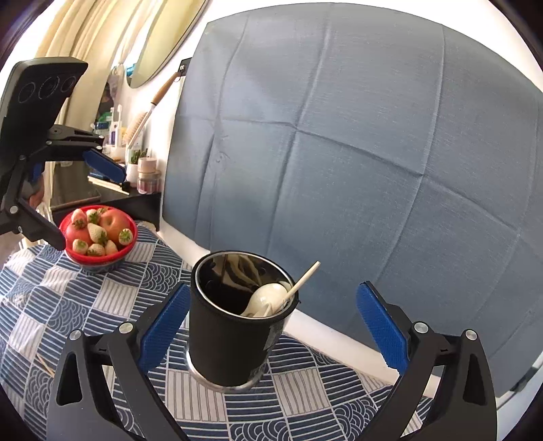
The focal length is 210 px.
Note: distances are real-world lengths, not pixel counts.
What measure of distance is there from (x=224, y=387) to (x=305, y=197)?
0.303m

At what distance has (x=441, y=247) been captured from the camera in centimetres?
22.5

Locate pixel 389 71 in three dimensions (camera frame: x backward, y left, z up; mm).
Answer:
(-210, -178, 231)

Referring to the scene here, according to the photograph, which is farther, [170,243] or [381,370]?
[170,243]

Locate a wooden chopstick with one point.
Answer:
(304, 280)

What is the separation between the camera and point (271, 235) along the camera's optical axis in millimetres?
377

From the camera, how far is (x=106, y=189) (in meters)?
0.477

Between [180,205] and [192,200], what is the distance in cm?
6.1

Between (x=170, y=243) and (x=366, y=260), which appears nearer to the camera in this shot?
(x=366, y=260)

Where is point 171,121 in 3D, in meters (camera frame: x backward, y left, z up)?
(-0.489, 0.282, 0.296)

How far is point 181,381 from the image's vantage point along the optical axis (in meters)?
0.198

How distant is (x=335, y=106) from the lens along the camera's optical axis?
269mm

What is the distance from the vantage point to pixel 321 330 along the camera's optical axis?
35.3 cm

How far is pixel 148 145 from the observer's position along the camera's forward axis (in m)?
0.571

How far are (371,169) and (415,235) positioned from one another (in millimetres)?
116

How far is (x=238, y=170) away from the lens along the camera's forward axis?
1.270 feet

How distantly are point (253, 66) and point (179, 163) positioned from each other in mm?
304

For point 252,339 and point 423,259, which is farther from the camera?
point 423,259
